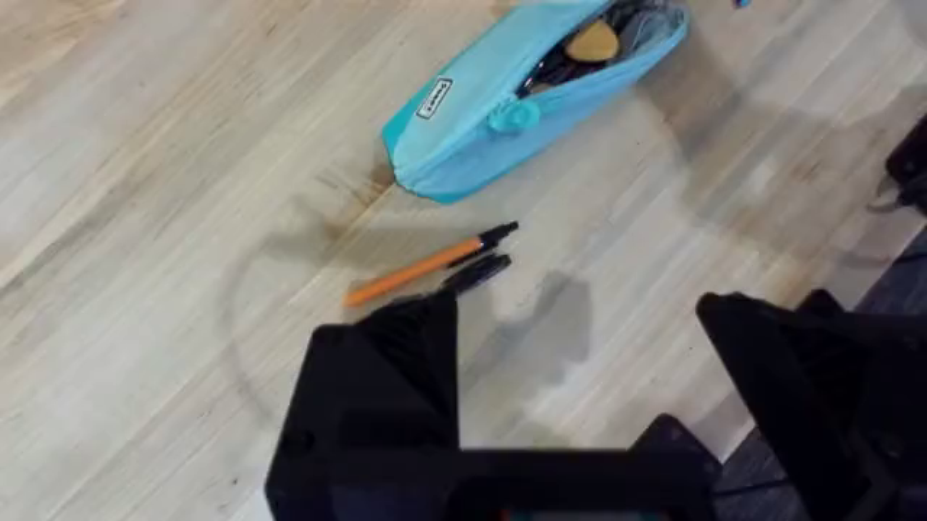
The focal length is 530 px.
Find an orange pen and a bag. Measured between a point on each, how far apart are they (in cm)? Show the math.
Orange pen: pixel (481, 243), depth ≈ 41.0 cm
Bag: pixel (468, 129), depth ≈ 32.5 cm
Offset in the image plane ≈ 6.8 cm
Depth offset = 41.0 − 32.5 = 8.5 cm
Distance = √(offset in the image plane² + depth offset²) = √(6.8² + 8.5²) = 10.9 cm
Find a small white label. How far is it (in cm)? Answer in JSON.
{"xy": [436, 96], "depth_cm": 36.8}
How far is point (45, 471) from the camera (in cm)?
37.0
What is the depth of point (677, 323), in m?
0.44
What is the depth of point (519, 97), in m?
0.33
